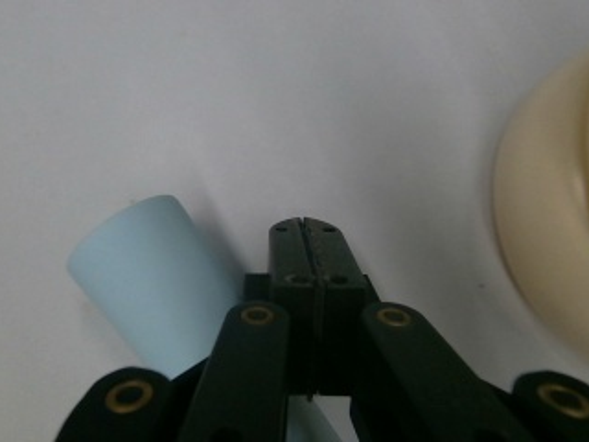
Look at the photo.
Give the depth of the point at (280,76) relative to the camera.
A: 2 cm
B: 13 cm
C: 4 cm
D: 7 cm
B
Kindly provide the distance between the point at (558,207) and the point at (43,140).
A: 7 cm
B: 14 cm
B
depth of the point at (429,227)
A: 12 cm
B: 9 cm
A
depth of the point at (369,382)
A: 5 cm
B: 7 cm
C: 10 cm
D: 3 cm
B
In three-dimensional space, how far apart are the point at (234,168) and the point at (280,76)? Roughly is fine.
4 cm
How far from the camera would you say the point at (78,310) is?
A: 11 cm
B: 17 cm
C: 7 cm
A
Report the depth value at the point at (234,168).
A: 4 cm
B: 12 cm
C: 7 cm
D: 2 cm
B
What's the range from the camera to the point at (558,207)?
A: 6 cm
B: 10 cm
B
